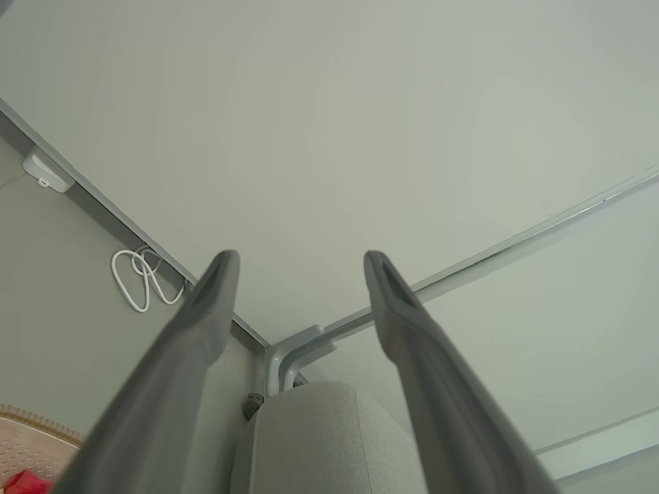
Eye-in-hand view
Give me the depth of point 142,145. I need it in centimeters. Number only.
63.8
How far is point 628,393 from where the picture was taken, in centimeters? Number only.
127.5
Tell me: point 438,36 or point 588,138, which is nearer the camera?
point 438,36
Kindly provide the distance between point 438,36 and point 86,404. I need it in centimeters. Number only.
87.1
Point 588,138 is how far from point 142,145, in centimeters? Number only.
91.3
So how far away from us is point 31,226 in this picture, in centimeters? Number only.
59.5
